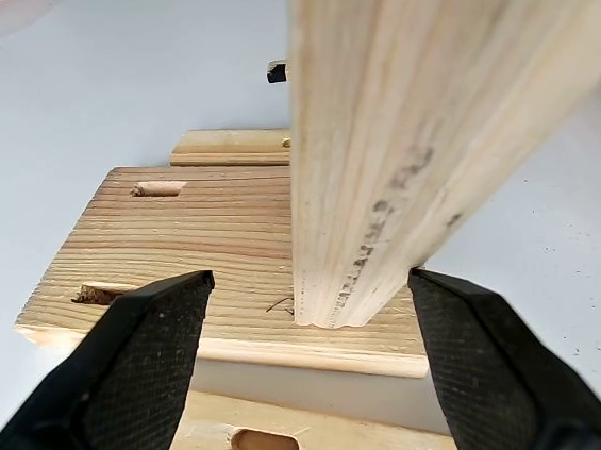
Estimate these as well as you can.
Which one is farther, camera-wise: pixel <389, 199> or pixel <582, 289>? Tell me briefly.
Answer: Pixel <582, 289> lies farther out.
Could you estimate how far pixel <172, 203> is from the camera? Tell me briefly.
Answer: 21.5 centimeters, roughly.
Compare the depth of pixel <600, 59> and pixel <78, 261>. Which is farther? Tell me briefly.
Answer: Pixel <78, 261> is further.
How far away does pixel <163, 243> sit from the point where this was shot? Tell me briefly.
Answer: Close to 19.4 centimeters.
